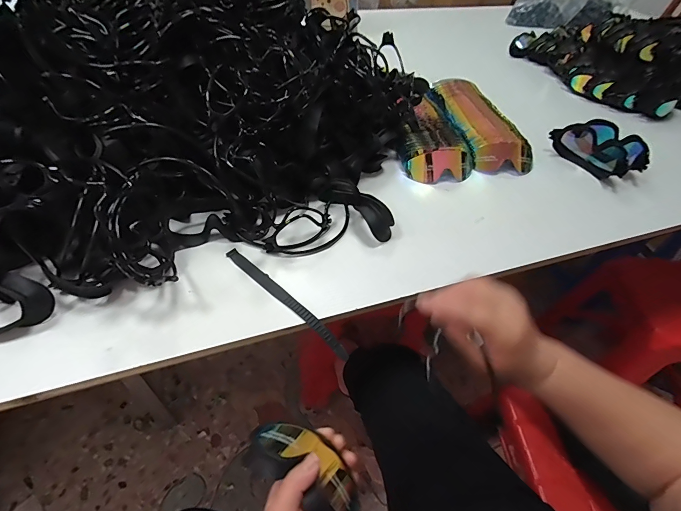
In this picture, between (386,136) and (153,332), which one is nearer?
(153,332)

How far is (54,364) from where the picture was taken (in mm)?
391

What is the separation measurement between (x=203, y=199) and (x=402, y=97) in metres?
0.39

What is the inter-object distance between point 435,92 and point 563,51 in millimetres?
452

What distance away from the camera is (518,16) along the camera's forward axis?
1.30 m

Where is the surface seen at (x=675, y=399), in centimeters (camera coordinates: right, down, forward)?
(105.9, 45.5, 117.3)

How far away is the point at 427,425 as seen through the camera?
0.54 meters

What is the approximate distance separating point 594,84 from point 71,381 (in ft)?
3.84

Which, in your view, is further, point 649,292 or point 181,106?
point 649,292

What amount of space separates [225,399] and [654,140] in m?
1.33

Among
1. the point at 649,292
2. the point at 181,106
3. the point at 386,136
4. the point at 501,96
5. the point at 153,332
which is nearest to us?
the point at 153,332

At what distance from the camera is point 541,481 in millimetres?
649

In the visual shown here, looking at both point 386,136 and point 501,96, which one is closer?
point 386,136

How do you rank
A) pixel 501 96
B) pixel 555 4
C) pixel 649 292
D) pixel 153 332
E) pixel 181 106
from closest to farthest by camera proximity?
pixel 153 332 < pixel 181 106 < pixel 649 292 < pixel 501 96 < pixel 555 4

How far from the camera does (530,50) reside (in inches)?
42.05

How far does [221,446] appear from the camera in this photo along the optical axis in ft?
3.41

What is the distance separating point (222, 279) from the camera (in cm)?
48.1

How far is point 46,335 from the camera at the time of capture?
16.14 inches

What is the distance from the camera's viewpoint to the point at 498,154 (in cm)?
67.1

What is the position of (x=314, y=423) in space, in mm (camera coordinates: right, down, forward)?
(-78, 500, 1105)

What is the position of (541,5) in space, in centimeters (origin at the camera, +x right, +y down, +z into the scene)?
(70.9, -88.3, 131.2)

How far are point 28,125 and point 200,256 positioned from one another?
262 mm

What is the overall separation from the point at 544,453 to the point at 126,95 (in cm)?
89.1
